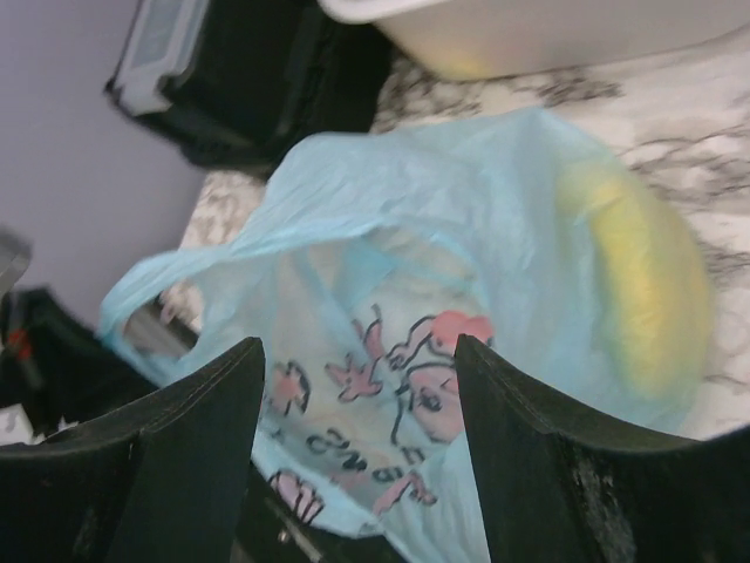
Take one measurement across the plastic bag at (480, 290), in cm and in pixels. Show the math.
Real size ≈ 30.0 cm
Opposite edges: (255, 459), (632, 177)
Size in pixels = √((632 − 255)² + (459 − 177)²) = 471 px
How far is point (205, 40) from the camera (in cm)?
35.4
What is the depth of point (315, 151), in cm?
31.2
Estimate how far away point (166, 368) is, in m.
0.39
